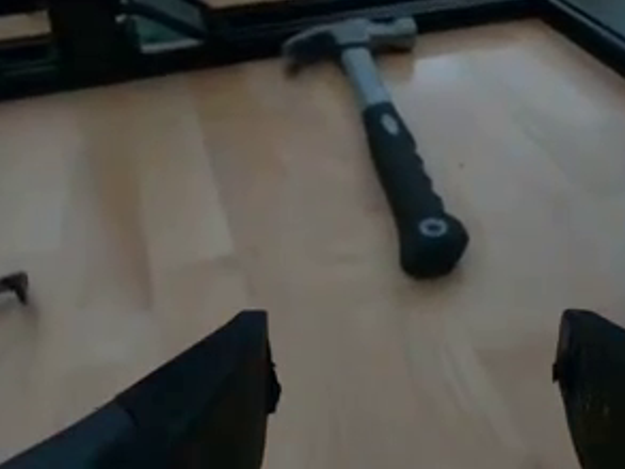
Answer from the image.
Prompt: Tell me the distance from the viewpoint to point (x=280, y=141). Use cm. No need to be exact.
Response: 45

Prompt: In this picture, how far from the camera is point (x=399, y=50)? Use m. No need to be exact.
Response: 0.55

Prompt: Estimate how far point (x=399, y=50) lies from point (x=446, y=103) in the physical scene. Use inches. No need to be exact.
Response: 4

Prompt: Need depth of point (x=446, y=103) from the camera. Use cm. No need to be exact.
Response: 47

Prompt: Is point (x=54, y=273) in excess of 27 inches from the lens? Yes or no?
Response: No

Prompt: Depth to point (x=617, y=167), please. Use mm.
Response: 398

